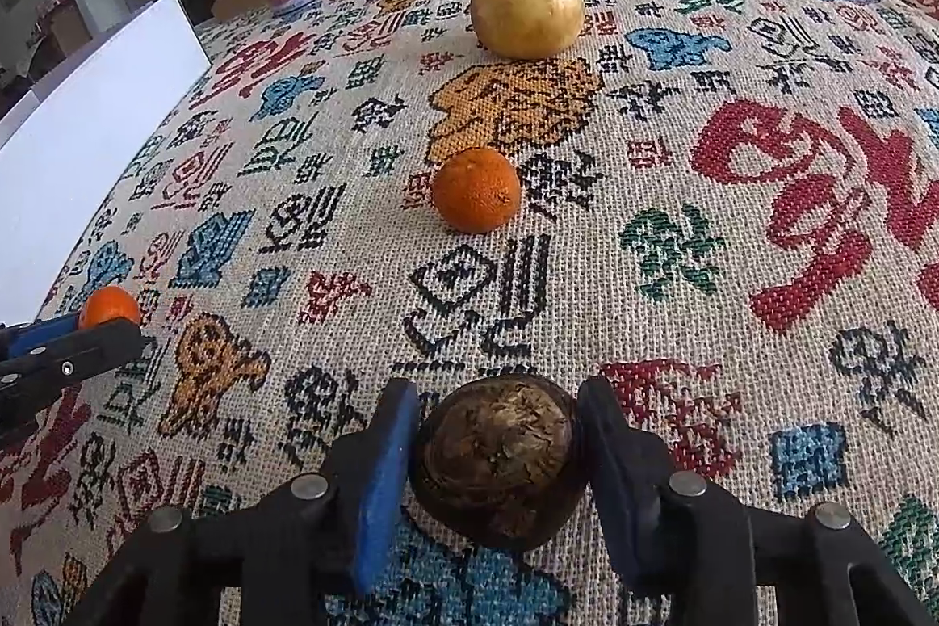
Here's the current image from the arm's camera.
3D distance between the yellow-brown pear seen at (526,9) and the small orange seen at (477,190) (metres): 0.124
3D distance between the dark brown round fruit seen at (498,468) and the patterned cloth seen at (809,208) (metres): 0.145
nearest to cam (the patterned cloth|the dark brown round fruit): dark brown round fruit
